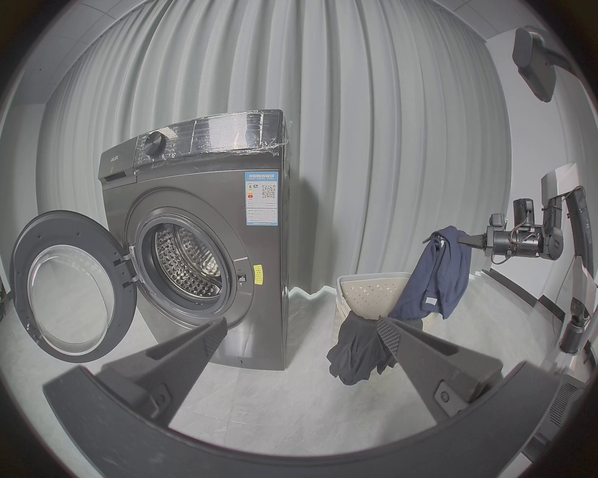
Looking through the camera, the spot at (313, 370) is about 550 mm away.
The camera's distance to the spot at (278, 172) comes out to 303 mm.
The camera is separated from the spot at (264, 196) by 316 mm.
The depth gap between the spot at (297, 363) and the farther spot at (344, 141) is 216 mm.
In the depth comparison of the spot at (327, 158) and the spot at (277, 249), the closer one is the spot at (277, 249).
